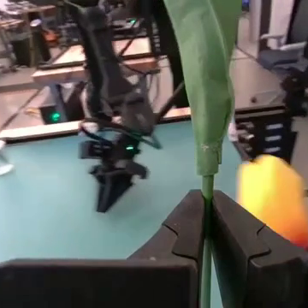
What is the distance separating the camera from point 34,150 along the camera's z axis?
2.848 feet

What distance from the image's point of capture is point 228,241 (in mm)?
72

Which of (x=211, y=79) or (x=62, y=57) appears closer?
(x=211, y=79)

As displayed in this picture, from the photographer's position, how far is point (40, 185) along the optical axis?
27.82 inches

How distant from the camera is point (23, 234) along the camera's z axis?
56.8cm

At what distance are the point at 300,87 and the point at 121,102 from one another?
564 mm

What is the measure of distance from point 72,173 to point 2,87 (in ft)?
15.772

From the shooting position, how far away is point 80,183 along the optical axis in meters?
0.690

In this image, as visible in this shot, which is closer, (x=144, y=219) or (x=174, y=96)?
(x=144, y=219)

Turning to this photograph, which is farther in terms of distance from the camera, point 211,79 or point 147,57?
point 147,57

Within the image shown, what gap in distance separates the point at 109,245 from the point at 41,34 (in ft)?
14.339

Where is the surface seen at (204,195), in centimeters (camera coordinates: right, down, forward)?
(1.8, 1.5, 9.6)

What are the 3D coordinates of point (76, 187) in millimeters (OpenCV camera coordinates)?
(-182, 79, 681)

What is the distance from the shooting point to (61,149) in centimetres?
85.7

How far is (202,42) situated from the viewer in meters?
0.090

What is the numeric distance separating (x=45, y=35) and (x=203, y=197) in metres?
4.789

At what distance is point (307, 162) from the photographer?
201.5 cm
